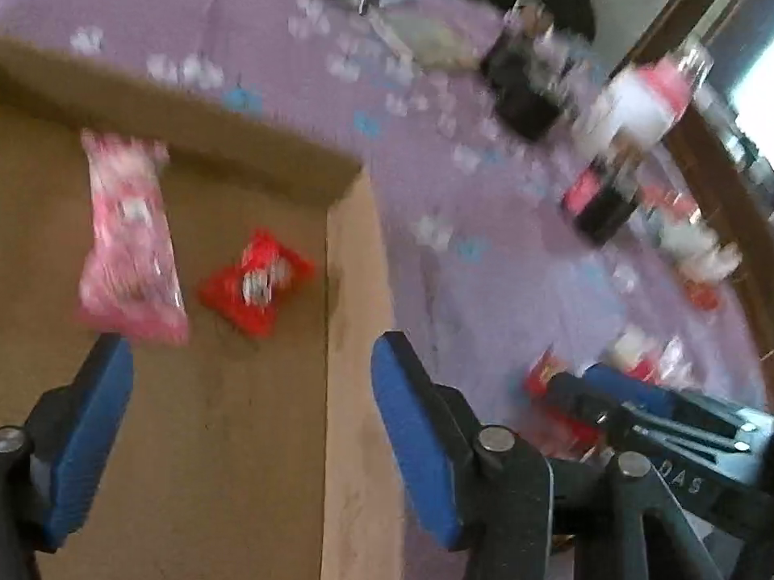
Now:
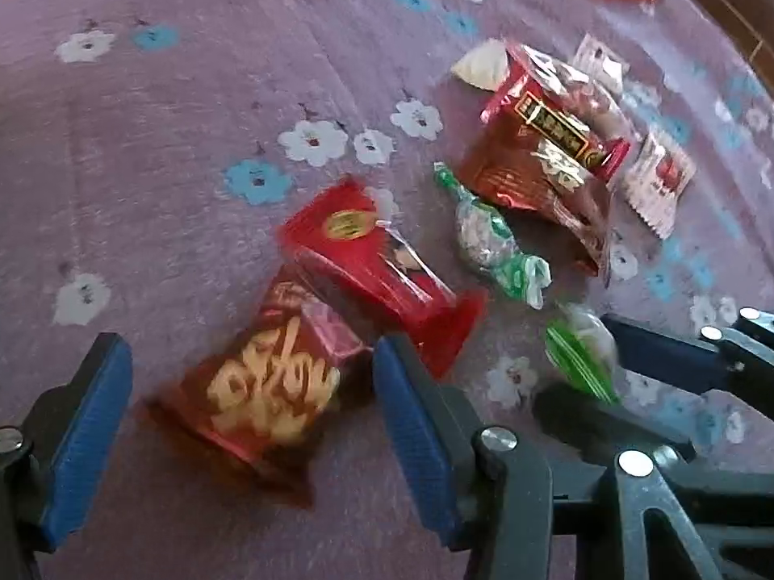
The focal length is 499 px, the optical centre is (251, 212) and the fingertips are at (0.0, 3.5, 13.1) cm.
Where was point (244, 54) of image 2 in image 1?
[519, 289]
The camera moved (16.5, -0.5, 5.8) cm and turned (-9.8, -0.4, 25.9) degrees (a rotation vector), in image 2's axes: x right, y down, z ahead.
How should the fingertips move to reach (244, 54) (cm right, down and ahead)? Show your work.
In image 1: (519, 289)
Lens distortion: too large to triangulate
Depth ≈ 21.3 cm
Right of the camera ≈ -0.3 cm
Down from the camera ≈ -7.0 cm
Offset = (right, down, depth) − fingertips = (-0.3, -7.0, 21.3) − (0.0, 3.5, 13.1) = (-0.3, -10.5, 8.2) cm
If I closed now, would that point be between the fingertips? no
